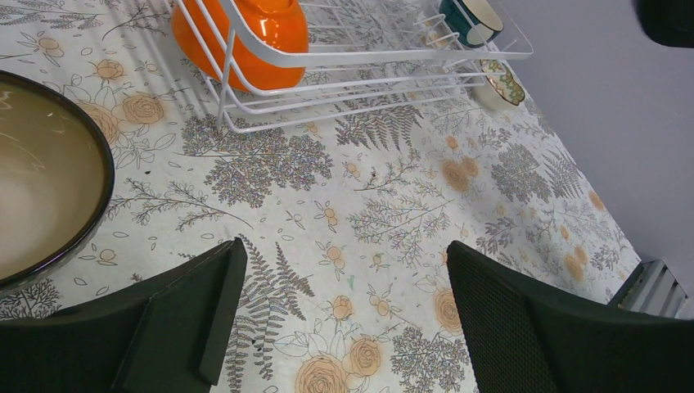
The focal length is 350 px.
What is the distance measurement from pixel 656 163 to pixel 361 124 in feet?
1.931

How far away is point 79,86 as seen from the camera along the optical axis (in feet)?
0.804

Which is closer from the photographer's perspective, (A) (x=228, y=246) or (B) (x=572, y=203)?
(A) (x=228, y=246)

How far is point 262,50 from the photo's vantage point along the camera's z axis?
7.85 inches

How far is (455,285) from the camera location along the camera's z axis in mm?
136

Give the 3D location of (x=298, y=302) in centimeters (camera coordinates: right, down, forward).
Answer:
(-3.7, 7.4, 25.6)

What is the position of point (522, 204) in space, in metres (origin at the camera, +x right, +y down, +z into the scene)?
(0.241, 0.005, 0.485)

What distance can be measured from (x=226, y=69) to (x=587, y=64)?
2.335 ft

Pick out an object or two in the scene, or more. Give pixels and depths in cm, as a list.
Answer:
- brown bowl (41,180): 19.2 cm

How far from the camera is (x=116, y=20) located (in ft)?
0.935

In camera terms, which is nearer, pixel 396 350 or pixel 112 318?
pixel 112 318

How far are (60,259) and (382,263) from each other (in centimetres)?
22.6

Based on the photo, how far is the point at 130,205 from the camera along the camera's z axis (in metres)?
0.228

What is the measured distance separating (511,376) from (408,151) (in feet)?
1.095

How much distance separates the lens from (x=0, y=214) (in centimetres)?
18.5

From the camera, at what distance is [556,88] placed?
710mm

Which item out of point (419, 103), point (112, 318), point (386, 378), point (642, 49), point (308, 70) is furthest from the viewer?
point (642, 49)

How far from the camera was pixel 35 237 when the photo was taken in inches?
7.33
